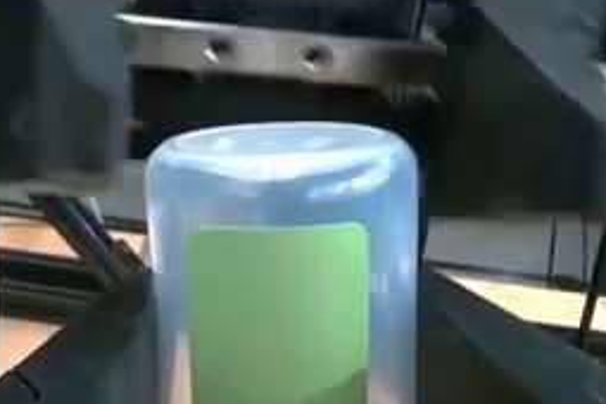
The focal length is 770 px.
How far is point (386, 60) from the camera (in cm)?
15.0
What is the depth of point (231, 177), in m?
0.09
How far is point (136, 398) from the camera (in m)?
0.08
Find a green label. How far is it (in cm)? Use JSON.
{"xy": [276, 288], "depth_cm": 8.9}
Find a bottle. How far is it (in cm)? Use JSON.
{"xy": [281, 200], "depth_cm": 9.0}
